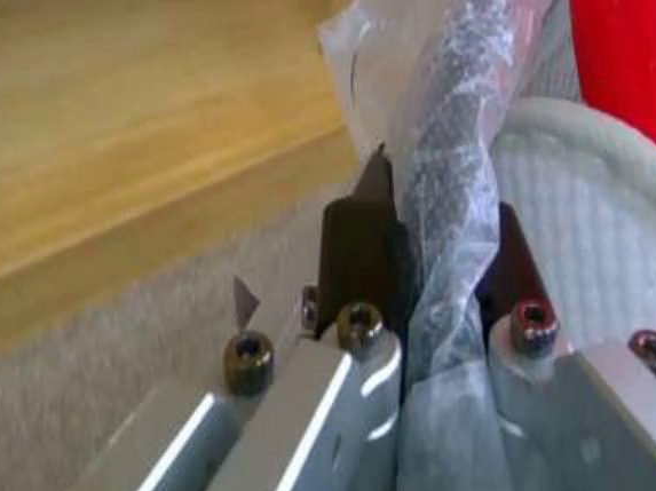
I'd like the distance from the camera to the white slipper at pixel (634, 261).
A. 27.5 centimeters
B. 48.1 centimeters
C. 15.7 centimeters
C.

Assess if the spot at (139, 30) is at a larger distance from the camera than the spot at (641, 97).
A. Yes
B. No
A.

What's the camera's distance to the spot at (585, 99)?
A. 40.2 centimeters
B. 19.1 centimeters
B.

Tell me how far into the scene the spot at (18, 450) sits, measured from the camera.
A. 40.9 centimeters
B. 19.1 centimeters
A.

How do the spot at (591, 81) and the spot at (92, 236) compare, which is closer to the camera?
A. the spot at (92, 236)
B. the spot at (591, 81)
B.

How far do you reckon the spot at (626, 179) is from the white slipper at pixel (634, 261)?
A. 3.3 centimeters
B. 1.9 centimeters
B.

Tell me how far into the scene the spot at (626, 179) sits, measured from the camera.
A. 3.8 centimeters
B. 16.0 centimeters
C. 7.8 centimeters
B.

